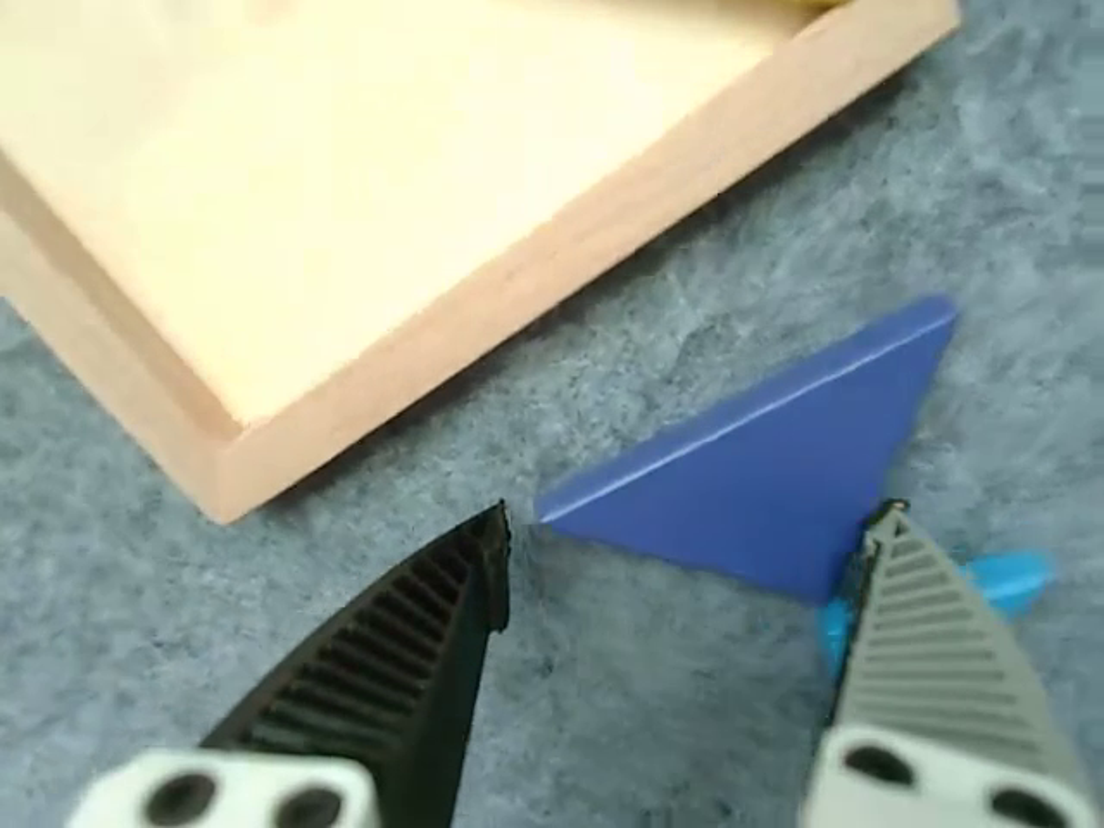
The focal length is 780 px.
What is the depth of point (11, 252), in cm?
10.6
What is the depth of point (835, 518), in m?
0.11
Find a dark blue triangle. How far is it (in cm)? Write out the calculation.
Pixel: (777, 476)
Edges: (736, 395), (832, 584)
Apparent span = sqrt((832 - 736)^2 + (584 - 395)^2) = 212 px
Physical span: about 3.2 cm
Depth = focal length * physical span / apparent span = 780 * 3.2 / 212 = 11.8 cm
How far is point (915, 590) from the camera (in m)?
0.10
